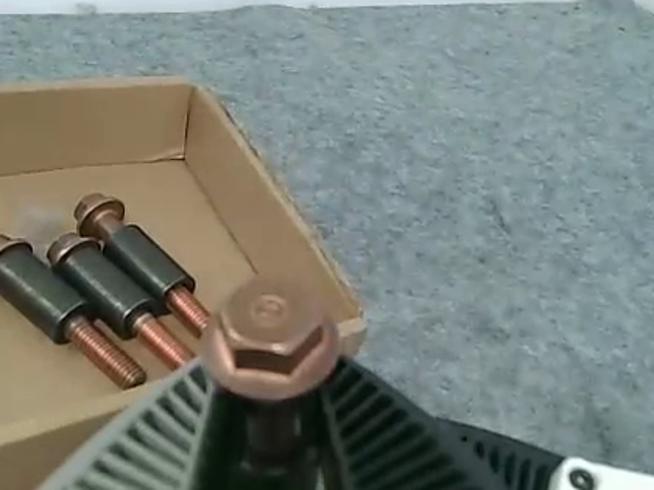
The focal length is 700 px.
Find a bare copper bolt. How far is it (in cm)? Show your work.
Position in the image: (98, 212)
Endpoints: (132, 276), (159, 245)
Span in the image = √((159 − 132)² + (276 − 245)²) = 41 px
Actual span ≈ 1.6 cm
Depth = focal length × actual span / span in the image = 700 × 1.6 / 41 = 27.3 cm
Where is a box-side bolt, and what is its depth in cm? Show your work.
Position in the image: (10, 266)
Endpoints: (42, 332), (79, 296)
Span in the image = √((79 − 42)² + (332 − 296)²) = 52 px
Actual span ≈ 1.7 cm
Depth = focal length × actual span / span in the image = 700 × 1.7 / 52 = 22.9 cm
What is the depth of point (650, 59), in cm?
61.5
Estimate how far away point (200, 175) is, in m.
0.33
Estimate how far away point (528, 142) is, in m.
0.45
